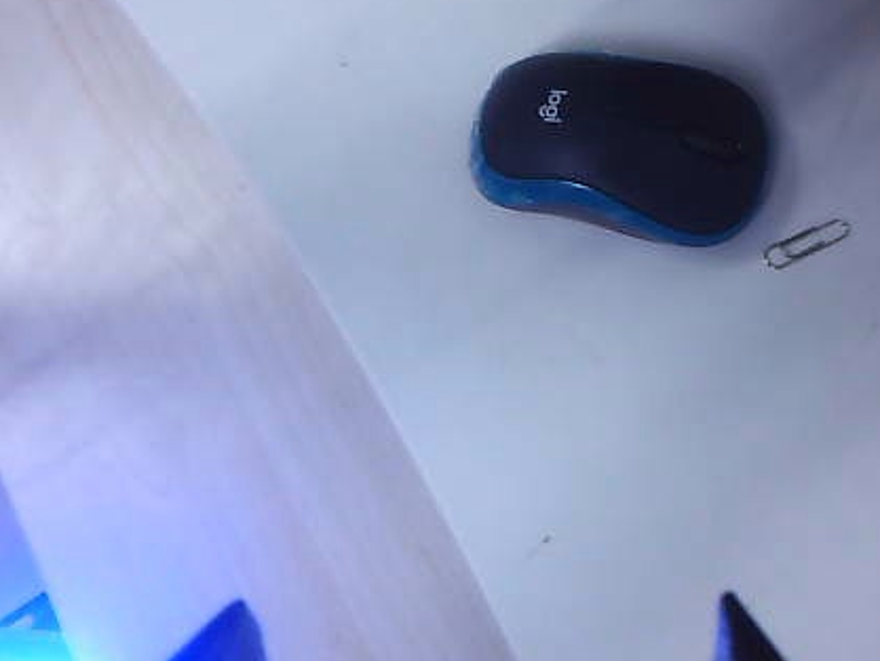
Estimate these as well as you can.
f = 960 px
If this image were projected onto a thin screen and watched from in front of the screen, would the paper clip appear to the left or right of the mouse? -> right
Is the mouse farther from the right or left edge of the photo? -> left
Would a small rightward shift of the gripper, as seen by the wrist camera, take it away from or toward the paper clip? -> toward
